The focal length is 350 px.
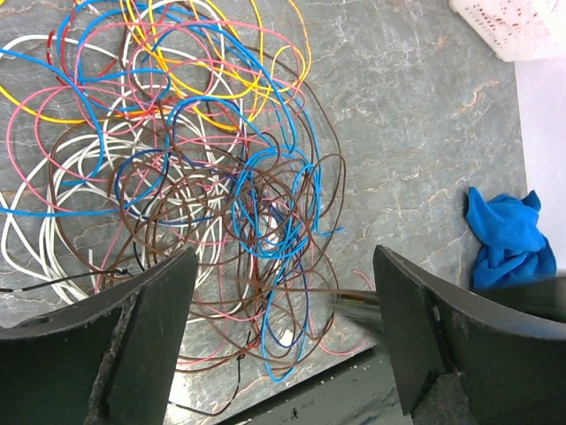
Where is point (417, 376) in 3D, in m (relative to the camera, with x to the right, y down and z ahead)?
(0.038, 0.047, 0.100)

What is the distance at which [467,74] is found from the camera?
529 mm

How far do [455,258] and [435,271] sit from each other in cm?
5.5

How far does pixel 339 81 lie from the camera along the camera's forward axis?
1.172ft

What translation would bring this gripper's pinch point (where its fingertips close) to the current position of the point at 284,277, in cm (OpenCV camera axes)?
(-0.1, 3.6, 14.7)

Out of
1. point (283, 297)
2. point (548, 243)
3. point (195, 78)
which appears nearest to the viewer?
point (195, 78)

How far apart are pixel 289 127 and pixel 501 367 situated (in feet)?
0.91

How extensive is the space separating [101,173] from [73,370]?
0.592ft

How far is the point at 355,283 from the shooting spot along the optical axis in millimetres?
354

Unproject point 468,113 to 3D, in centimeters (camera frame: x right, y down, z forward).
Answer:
(27.5, -15.3, 52.4)

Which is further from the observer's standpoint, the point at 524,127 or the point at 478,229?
the point at 524,127

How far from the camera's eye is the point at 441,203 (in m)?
0.46

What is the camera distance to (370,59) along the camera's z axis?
1.278ft

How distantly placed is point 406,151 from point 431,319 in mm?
362

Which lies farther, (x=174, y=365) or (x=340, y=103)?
(x=340, y=103)

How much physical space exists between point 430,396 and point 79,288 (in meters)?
0.20

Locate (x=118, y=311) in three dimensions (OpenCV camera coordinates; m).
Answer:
(-0.041, 0.024, 0.083)

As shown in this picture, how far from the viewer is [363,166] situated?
1.221 ft

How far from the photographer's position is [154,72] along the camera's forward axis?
0.780 feet

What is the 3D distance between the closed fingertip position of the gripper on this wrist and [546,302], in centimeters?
12.7

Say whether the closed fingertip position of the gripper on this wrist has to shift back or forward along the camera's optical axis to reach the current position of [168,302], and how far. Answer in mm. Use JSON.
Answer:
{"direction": "back", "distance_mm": 34}

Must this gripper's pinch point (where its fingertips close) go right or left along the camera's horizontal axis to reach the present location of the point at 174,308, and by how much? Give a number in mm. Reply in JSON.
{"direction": "left", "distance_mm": 38}

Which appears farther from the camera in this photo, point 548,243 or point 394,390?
point 548,243

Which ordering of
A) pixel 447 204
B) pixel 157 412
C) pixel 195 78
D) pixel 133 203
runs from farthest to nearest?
pixel 447 204 → pixel 195 78 → pixel 133 203 → pixel 157 412

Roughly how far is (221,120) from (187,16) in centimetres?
8.1

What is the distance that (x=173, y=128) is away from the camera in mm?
244

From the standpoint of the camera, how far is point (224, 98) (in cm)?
27.0
